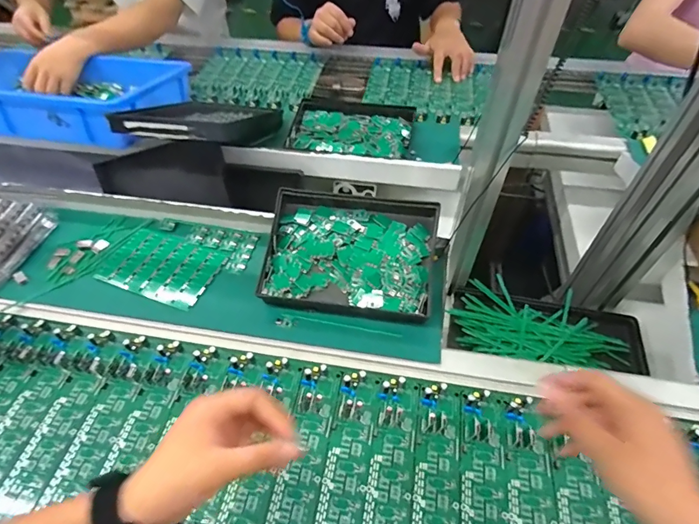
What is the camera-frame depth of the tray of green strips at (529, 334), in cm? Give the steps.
Edge pixels: (449, 311), (642, 342)
Physical span across the line of sight ≈ 31.0 cm
Apparent span = √((642 - 449)² + (342 - 311)²) = 195 px
Focal length ≈ 420 px
Distance from the camera = focal length × physical span / apparent span = 420 × 31.0 / 195 = 66.8 cm
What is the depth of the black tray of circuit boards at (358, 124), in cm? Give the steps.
Edge pixels: (292, 123), (411, 134)
Physical span across the line of sight ≈ 22.8 cm
Apparent span = √((411 - 292)² + (134 - 123)²) = 120 px
Distance from the camera = focal length × physical span / apparent span = 420 × 22.8 / 120 = 79.8 cm
